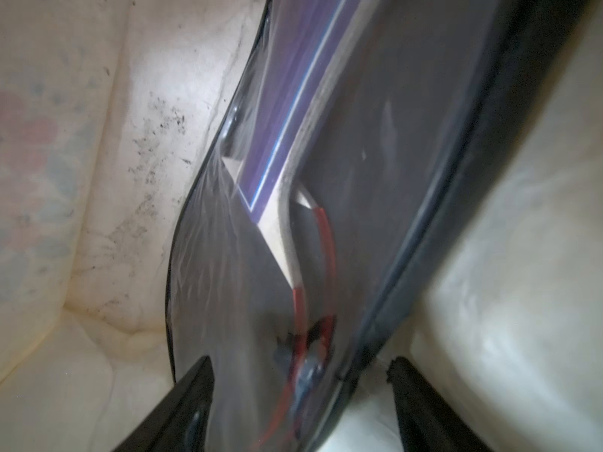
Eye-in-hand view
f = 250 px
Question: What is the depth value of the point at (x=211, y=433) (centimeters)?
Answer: ~17 cm

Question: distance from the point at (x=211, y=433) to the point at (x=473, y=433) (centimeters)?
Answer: ~16 cm

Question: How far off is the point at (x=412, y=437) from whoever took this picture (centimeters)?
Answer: ~8 cm

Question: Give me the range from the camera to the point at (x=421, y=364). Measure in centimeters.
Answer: ~9 cm

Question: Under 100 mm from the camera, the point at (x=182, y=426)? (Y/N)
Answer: Y

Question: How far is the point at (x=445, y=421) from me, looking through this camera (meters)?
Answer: ~0.06 m

